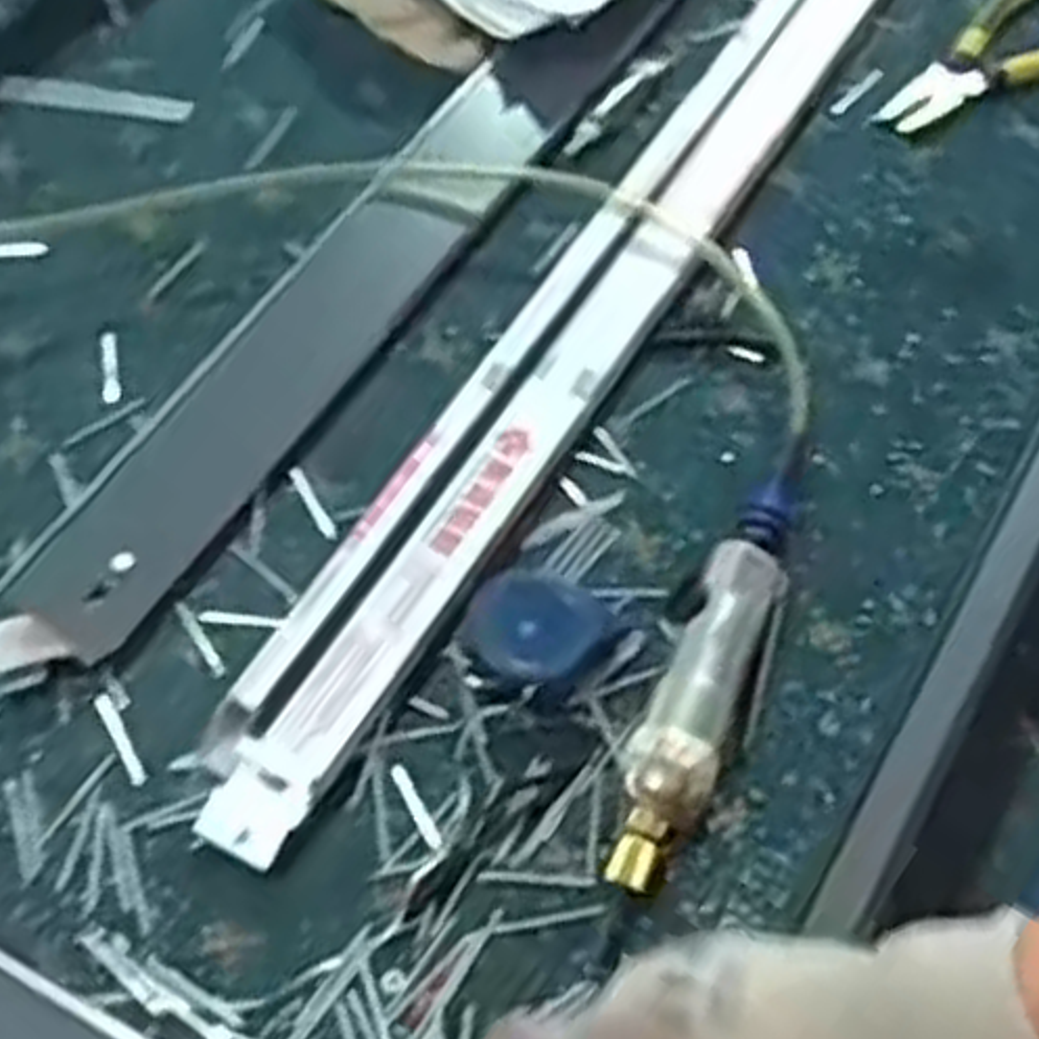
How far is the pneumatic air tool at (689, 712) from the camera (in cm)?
74.2
